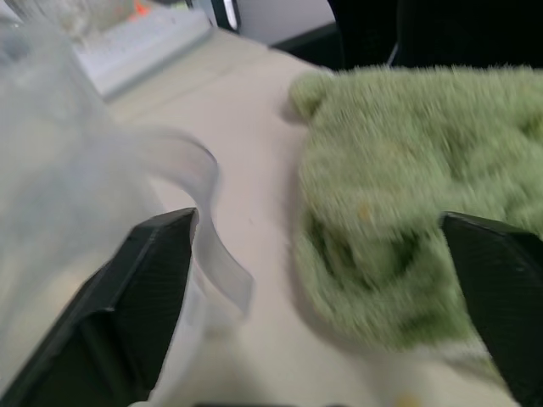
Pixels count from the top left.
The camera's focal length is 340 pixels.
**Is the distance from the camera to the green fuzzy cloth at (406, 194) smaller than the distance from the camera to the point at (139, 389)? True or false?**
false

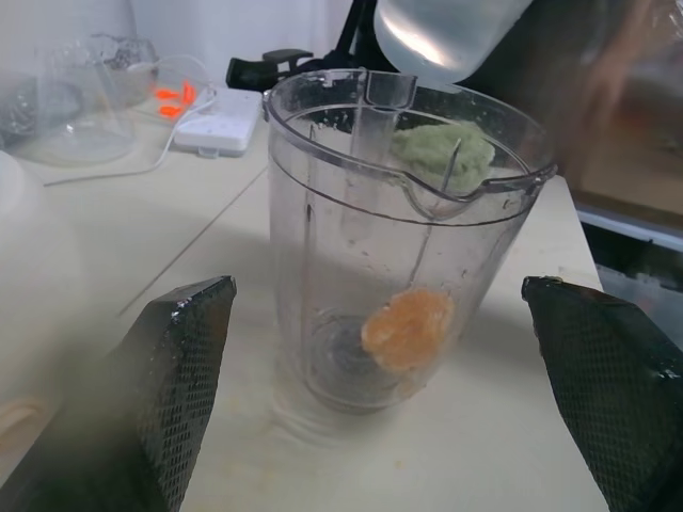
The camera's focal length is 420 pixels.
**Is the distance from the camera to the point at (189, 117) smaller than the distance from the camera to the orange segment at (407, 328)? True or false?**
false

